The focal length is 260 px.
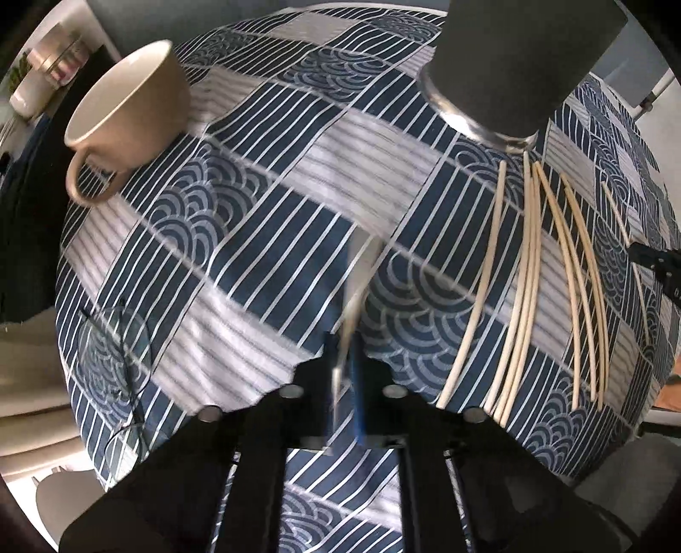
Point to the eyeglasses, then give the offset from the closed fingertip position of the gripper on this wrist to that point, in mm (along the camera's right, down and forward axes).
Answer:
(131,383), offset (-136, 34, -10)

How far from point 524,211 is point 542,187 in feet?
0.130

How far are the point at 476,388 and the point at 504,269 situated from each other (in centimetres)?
7.4

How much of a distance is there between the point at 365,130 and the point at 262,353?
0.493 feet

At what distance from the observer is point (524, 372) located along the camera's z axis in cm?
12.7

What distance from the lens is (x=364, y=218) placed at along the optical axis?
14.2 cm

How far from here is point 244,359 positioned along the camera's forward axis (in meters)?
0.127

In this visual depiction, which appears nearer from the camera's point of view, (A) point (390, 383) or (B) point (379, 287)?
(A) point (390, 383)

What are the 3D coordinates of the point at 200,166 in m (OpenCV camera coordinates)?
(-0.094, -0.075, 0.146)

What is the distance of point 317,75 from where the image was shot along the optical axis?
0.164 meters

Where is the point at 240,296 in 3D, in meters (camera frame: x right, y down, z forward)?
(-0.053, 0.010, 0.132)

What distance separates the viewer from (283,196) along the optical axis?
0.143 m

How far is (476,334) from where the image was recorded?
0.131 metres

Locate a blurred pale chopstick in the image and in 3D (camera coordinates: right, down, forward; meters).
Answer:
(360, 280), at (0.011, 0.001, 0.135)

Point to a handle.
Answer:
(75, 174)

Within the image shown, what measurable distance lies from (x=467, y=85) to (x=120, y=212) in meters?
0.265

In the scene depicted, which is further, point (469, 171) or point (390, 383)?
point (469, 171)

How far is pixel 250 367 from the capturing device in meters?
0.126

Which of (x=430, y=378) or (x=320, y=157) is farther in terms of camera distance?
(x=320, y=157)

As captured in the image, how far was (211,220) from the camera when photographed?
14.0 cm
